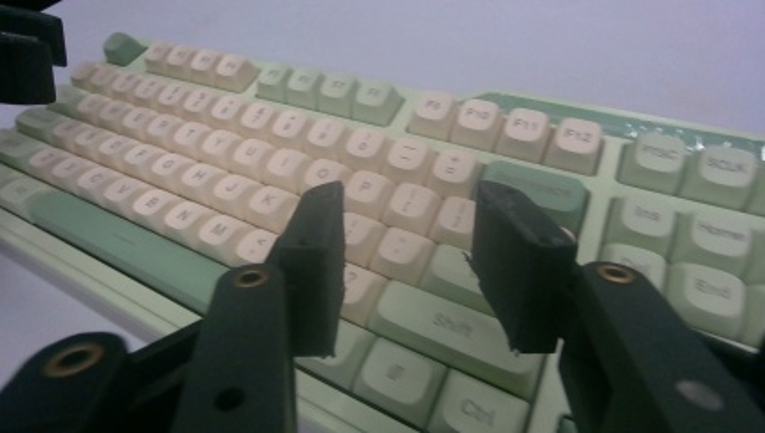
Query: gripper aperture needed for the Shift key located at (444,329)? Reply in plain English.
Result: Looks like 1.6 centimeters.
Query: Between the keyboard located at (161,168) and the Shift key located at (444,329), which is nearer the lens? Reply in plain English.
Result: The Shift key is nearer.
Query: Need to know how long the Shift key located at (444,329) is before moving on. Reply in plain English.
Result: Looks like 4.8 centimeters.
